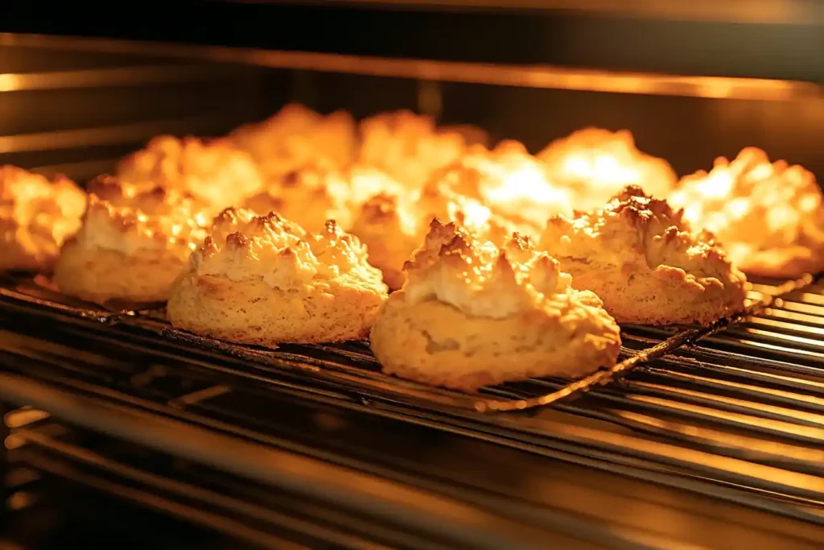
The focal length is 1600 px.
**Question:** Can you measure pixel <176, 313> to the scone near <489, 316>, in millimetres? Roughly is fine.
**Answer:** 108

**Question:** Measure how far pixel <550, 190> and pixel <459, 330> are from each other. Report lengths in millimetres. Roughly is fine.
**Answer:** 139

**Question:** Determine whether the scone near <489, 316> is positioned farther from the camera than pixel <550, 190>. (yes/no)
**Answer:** no

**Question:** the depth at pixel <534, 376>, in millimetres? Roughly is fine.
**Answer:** 471

